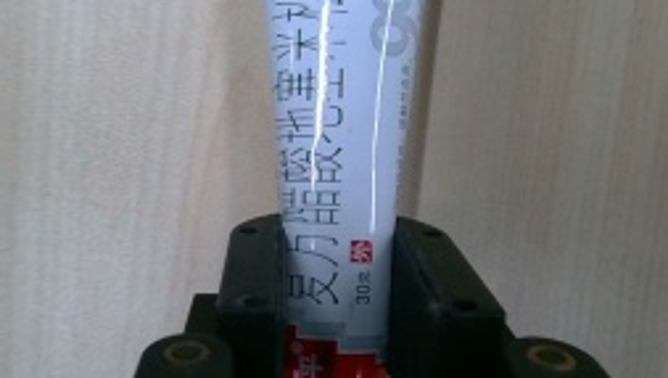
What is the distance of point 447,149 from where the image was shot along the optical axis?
4.98 inches

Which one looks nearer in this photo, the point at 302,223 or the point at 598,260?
the point at 302,223

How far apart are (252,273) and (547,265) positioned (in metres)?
0.078

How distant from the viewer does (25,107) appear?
0.118 m

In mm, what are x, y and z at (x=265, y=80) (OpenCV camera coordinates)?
(-15, -23, 122)

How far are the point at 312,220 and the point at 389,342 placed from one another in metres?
0.023

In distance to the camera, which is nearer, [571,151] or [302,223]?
[302,223]

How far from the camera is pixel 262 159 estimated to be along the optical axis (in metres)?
0.123

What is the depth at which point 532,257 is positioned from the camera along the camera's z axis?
13.0 centimetres

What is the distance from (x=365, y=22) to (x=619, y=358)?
0.325 feet

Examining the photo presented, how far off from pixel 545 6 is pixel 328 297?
0.080m

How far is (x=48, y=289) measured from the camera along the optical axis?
0.397 feet

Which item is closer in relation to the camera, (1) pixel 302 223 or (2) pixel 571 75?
(1) pixel 302 223

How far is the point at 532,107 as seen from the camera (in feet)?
0.418

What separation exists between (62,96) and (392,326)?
0.275 feet

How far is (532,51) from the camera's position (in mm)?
127

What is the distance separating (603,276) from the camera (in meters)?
0.131

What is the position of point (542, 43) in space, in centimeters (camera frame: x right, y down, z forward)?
(4.3, -3.0, 12.7)

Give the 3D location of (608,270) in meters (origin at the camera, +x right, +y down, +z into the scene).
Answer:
(0.060, 0.018, 0.131)

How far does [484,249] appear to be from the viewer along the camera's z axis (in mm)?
129

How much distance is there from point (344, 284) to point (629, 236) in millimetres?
77
